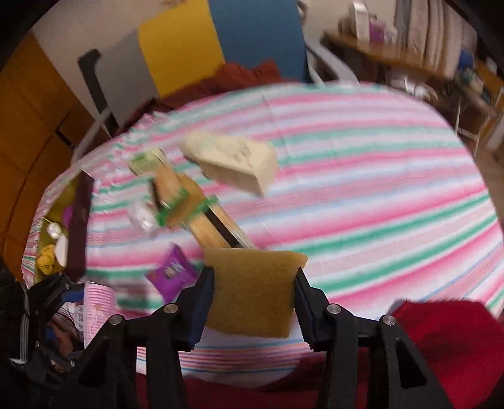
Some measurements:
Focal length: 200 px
In this image, which is closer: the tan box near x=244, y=164 or the tan rectangular sponge block near x=252, y=303? tan rectangular sponge block
Tell me the width of the tan box near x=244, y=164 in the real world. I need it in inches. Digits only. 2.6
In this picture, how far from the camera is the purple packet near x=175, y=273? I need it in inches. Digits only. 8.2
